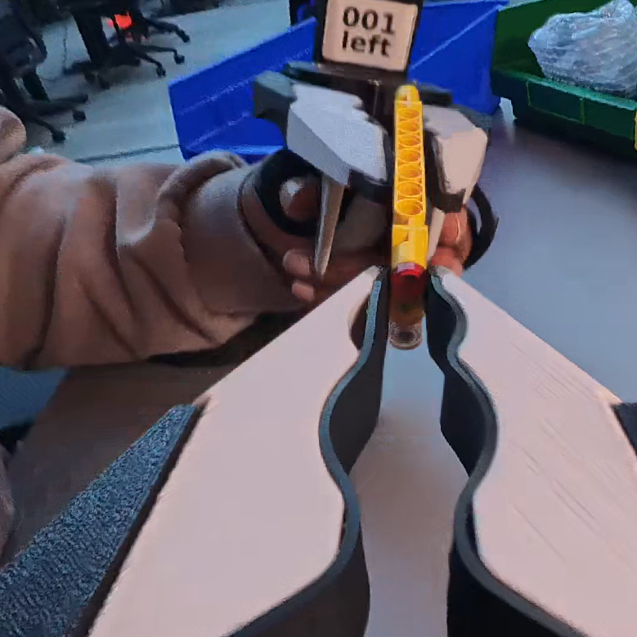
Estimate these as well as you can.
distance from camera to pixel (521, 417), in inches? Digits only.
3.5
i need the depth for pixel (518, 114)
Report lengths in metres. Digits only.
0.637
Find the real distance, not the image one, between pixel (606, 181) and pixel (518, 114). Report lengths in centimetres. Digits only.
17.3
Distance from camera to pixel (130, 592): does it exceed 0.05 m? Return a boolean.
True
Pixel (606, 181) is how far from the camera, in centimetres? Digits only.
49.5
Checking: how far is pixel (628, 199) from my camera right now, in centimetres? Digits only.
46.4
